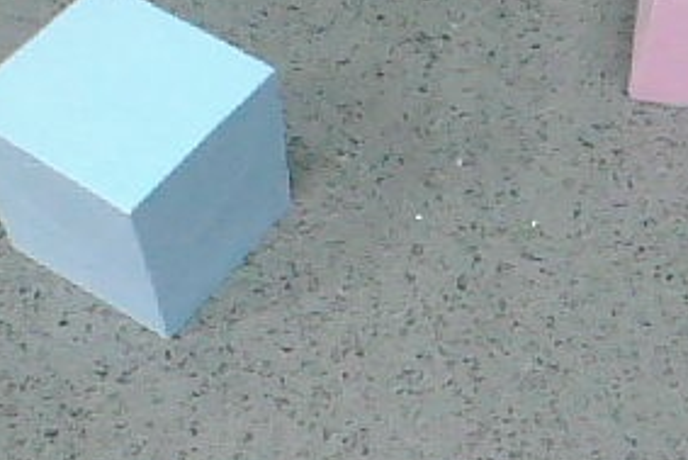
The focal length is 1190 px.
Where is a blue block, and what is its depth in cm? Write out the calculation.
Pixel: (127, 137)
Opposite edges: (22, 48), (248, 252)
Size in pixels = sqrt((248 - 22)^2 + (252 - 48)^2) = 304 px
Actual size ≈ 8.3 cm
Distance from the camera = focal length * actual size / size in pixels = 1190 * 8.3 / 304 = 32.5 cm
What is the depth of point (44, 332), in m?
0.34
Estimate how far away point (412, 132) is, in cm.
38.7
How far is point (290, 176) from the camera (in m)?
0.38
